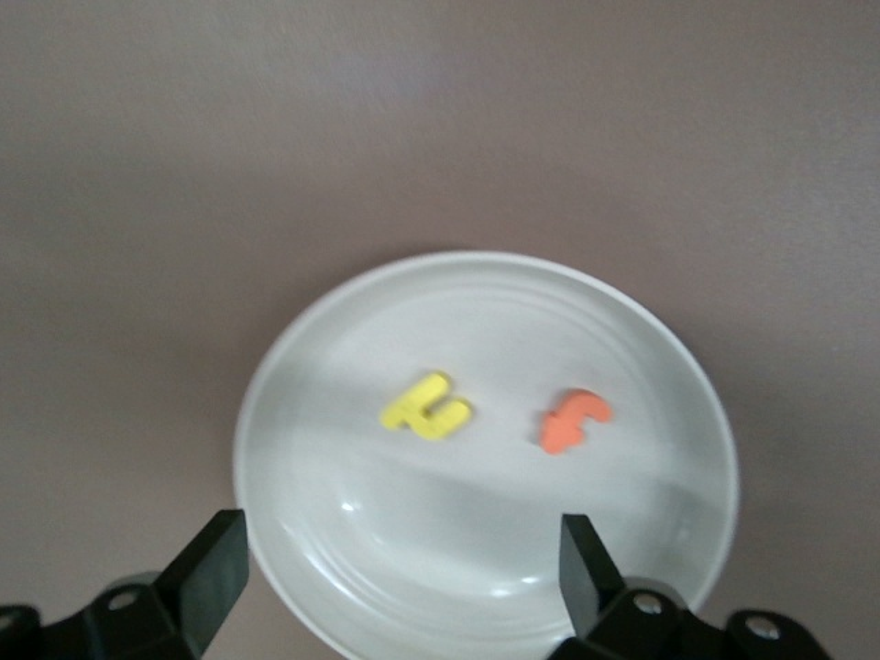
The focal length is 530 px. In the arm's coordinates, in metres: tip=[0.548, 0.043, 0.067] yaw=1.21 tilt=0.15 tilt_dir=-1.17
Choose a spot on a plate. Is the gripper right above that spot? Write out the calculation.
Plate: at (410, 546)
Going straight down, the gripper lands at: (432, 442)
Error right in the image ~ -0.012 m
Error up in the image ~ -0.056 m
Image right, in the arm's axes = (cos(yaw), sin(yaw)) = (cos(1.21), sin(1.21)) = (0.353, 0.936)
Image up, in the arm's axes = (-sin(yaw), cos(yaw)) = (-0.936, 0.353)
Move = error right * image right + error up * image up = -0.012 * (0.353, 0.936) + (-0.056) * (-0.936, 0.353) = (0.048, -0.031) m
Target = tip + move = (0.548, 0.043) + (0.048, -0.031) = (0.596, 0.012) m
Length of the move = sqrt(0.048**2 + (-0.031)**2) = 0.057 m
Lined up (within 0.02 m)? 0.057 >= 0.02, so no
